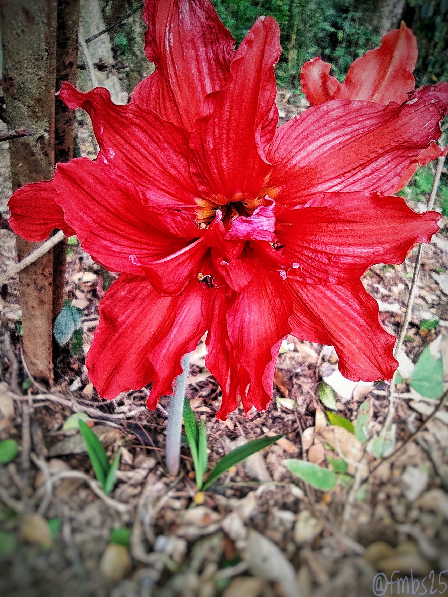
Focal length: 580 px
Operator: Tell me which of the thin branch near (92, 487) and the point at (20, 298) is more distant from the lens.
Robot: the point at (20, 298)
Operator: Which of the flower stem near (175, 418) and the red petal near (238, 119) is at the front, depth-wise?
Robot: the red petal
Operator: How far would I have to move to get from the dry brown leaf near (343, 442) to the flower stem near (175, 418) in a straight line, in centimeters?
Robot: 12 cm
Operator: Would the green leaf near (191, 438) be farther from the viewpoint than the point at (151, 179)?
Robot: yes
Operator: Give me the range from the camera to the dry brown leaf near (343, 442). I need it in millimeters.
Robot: 409 mm
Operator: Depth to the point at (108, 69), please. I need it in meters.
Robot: 0.45 m
